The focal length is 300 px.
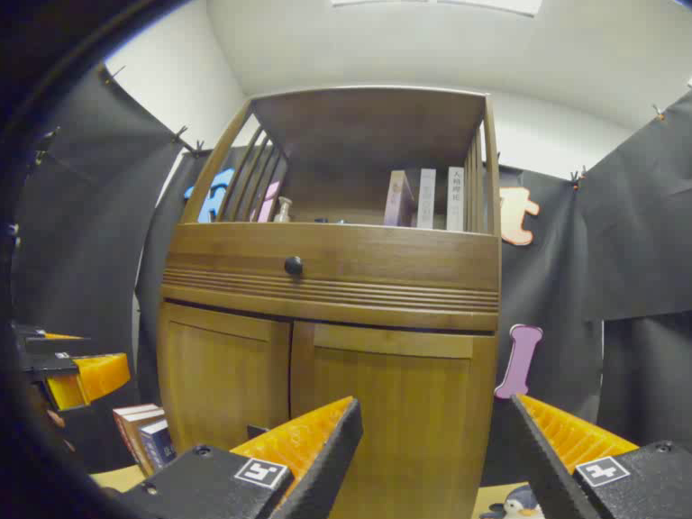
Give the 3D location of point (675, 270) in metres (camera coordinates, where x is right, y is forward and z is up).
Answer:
(0.815, 0.366, -0.001)

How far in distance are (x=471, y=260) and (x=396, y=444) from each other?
30.2 centimetres

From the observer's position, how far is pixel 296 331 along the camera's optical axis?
372mm

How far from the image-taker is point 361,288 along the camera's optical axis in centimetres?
36.7

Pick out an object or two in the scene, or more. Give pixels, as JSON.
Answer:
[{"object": "penguin toy", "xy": [518, 516]}]

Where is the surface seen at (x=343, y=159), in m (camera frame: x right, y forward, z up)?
(-0.025, 0.915, 0.376)

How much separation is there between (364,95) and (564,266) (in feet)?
3.310

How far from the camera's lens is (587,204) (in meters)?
0.932

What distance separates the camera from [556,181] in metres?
1.095

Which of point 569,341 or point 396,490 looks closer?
point 396,490

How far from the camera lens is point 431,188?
0.670 meters

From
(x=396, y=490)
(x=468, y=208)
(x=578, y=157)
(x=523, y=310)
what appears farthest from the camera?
(x=578, y=157)

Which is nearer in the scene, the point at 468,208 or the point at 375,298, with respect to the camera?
the point at 375,298

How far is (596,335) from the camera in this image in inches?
29.20

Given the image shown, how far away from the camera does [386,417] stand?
1.043ft

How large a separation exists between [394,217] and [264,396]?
517mm

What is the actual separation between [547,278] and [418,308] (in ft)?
2.833

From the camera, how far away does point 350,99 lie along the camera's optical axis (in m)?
0.677
